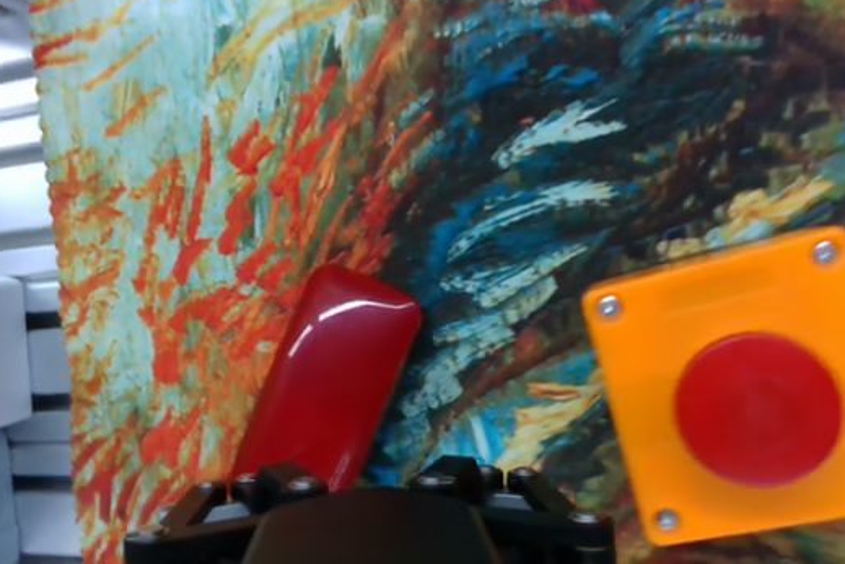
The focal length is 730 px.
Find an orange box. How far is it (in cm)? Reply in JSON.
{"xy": [735, 333], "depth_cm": 20.6}
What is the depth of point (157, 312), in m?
0.336
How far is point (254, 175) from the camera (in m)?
0.318
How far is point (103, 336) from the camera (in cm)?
34.5
